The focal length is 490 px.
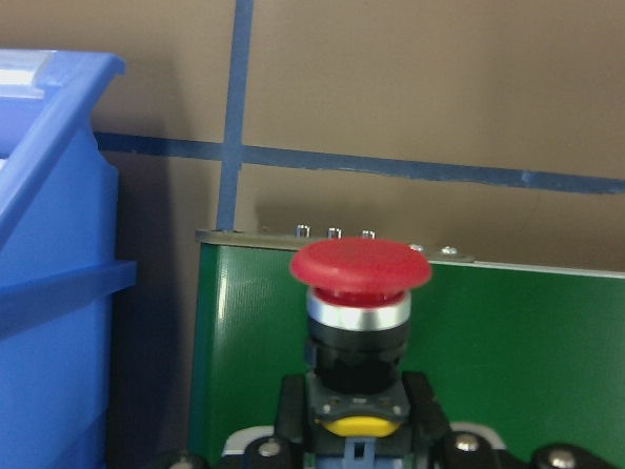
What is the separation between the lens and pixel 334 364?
13.2 cm

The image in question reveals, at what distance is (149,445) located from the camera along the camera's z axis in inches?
11.15

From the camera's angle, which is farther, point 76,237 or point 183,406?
point 183,406

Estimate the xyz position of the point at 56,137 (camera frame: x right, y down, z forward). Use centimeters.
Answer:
(-9.9, -3.7, 18.7)

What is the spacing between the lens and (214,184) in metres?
0.277

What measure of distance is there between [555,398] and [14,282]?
0.220m

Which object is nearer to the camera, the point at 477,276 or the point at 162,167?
the point at 477,276

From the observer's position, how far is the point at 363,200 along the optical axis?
0.276 metres

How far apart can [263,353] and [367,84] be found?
6.24 inches

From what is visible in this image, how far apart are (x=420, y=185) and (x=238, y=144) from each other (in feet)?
0.346

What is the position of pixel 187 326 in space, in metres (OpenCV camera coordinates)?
(-0.071, 0.053, 0.280)

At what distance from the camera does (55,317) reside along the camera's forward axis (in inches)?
7.80

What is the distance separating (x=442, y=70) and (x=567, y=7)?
0.078m

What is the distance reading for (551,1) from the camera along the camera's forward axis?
10.65 inches

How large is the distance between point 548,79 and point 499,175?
60mm

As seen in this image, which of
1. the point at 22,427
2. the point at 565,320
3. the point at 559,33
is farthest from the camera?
the point at 559,33

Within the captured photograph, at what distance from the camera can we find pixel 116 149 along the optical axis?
0.277 metres

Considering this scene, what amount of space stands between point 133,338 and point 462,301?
0.185m

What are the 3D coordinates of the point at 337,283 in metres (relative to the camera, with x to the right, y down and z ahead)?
(0.007, 0.013, 0.130)

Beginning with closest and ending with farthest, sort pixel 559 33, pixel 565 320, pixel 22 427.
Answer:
1. pixel 22 427
2. pixel 565 320
3. pixel 559 33

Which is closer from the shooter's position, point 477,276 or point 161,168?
point 477,276

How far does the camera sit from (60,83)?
0.212 m

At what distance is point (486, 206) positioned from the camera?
276 millimetres
